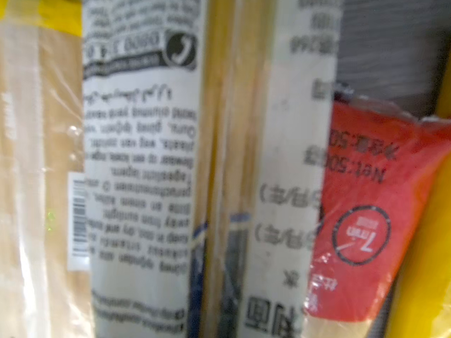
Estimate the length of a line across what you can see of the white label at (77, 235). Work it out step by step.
Real size ≈ 3.8 cm
Opposite edges: (76, 172), (78, 270)
Apparent size = √((78 - 76)² + (270 - 172)²) = 98 px
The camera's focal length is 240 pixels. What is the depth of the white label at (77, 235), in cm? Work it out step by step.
Depth = focal length × real size / apparent size = 240 × 3.8 / 98 = 9.3 cm
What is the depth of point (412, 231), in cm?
9.1
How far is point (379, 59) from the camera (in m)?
0.098
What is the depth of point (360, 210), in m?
0.087
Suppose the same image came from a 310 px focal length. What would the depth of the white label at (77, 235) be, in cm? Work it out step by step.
Depth = focal length × real size / apparent size = 310 × 3.8 / 98 = 12.0 cm
